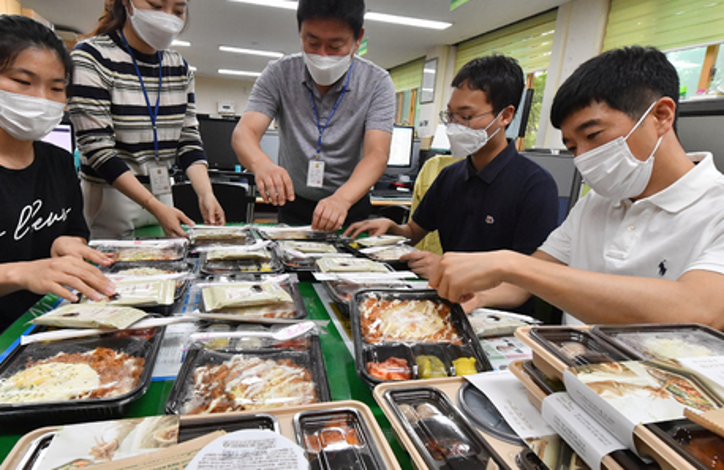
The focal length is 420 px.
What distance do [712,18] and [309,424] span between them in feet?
19.4

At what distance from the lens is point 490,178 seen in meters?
1.98

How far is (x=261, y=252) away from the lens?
4.79ft

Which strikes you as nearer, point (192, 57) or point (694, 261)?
point (694, 261)

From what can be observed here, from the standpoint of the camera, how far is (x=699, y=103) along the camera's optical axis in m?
2.86

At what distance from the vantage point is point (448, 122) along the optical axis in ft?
6.76

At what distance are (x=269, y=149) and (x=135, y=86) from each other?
9.66 ft

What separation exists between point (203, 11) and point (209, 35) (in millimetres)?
1817

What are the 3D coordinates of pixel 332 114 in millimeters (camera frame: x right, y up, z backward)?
(-151, 601, -2169)

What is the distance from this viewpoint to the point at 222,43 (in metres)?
10.0

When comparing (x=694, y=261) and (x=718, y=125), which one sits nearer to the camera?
(x=694, y=261)

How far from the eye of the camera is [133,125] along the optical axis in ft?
6.24

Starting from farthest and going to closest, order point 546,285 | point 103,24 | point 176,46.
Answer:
1. point 176,46
2. point 103,24
3. point 546,285

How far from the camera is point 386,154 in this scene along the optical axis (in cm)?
205

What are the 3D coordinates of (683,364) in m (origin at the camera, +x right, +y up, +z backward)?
(0.43, -0.18, -0.56)

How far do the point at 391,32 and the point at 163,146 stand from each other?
23.5ft

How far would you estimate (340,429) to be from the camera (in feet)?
1.99

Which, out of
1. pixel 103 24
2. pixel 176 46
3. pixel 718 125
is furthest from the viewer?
pixel 176 46

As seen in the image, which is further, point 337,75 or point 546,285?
point 337,75

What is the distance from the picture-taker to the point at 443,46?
9.06 metres

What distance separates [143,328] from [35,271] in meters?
0.33

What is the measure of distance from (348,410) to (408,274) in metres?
0.67

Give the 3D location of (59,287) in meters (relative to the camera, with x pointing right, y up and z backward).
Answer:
(-0.69, -0.12, -0.94)
